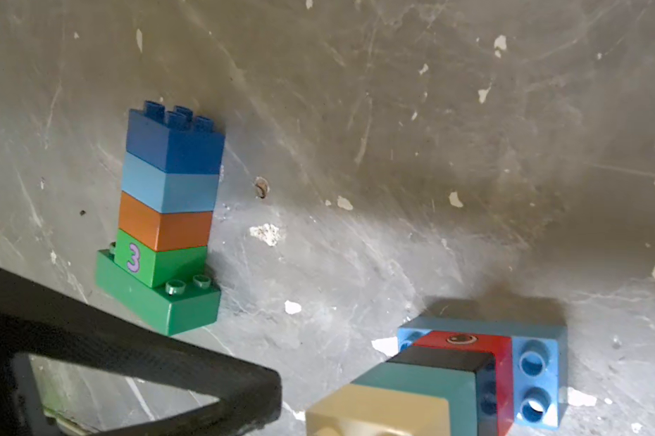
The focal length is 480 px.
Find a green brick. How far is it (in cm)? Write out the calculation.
Location: (175, 313)
Edge pixels: (96, 281), (217, 312)
Size in pixels = sqrt((217 - 96)^2 + (312 - 281)^2) = 125 px
True size: about 6.9 cm
Distance from the camera = focal length * true size / size in pixels = 480 * 6.9 / 125 = 26.5 cm
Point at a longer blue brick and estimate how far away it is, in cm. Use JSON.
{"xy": [170, 193], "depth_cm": 23.0}
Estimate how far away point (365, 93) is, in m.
0.205
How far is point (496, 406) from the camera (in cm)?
15.3
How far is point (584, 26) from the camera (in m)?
0.163
